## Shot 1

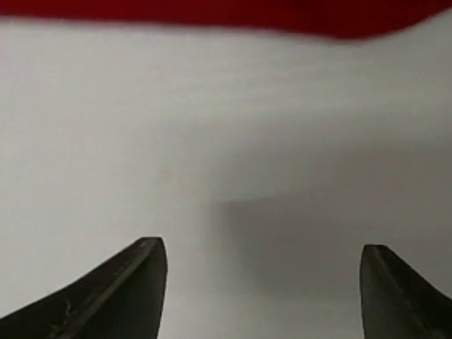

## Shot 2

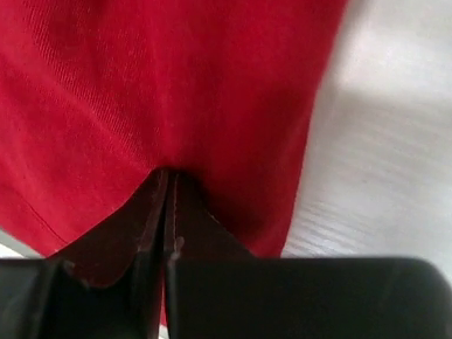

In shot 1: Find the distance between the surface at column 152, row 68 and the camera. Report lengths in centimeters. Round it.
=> About 16 cm.
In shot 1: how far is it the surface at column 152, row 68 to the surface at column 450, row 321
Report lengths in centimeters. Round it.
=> About 10 cm.
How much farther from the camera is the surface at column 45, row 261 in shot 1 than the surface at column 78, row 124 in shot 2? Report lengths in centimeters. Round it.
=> 5 cm.
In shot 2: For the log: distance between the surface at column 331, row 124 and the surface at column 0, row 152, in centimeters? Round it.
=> About 14 cm.
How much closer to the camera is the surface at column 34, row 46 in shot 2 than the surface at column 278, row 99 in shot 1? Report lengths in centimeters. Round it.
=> 3 cm.
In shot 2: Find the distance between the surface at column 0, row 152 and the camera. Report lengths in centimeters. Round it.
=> About 18 cm.
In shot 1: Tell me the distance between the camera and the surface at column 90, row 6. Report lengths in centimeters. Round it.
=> About 16 cm.
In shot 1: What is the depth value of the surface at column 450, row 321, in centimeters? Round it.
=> About 9 cm.
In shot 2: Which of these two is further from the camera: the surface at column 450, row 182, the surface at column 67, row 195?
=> The surface at column 67, row 195.
